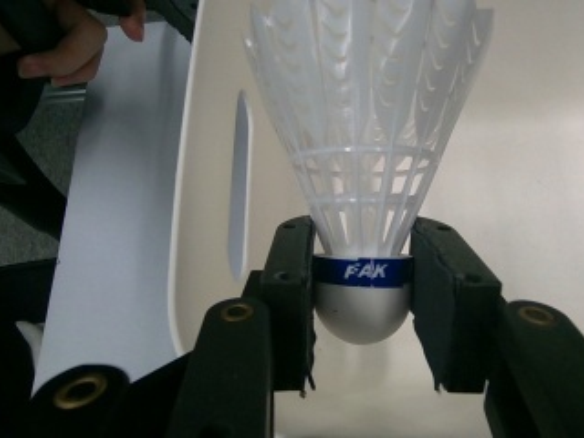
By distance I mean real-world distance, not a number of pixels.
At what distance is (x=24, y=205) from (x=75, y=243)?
0.615 ft

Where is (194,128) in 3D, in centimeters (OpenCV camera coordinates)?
(-3.0, -2.8, 12.5)

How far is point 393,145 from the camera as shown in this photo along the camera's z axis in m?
0.081

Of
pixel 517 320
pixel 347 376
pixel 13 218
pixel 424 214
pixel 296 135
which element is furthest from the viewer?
pixel 13 218

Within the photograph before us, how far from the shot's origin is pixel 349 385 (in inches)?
8.89

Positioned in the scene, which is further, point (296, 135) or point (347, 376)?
point (347, 376)

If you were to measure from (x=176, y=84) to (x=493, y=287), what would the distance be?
0.301 metres

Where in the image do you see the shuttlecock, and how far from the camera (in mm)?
(365, 165), 83 mm

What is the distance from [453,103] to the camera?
0.267 ft

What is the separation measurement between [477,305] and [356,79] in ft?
0.158

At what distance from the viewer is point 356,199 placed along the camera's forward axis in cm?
8.5

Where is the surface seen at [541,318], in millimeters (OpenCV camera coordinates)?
(42, 17, 64)

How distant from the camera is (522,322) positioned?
63 mm

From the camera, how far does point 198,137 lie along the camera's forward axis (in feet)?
0.418

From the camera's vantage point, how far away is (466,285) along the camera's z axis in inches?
2.68

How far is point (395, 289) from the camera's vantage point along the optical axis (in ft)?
0.292

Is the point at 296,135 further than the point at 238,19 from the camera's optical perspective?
No

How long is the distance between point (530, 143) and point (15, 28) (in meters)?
0.309
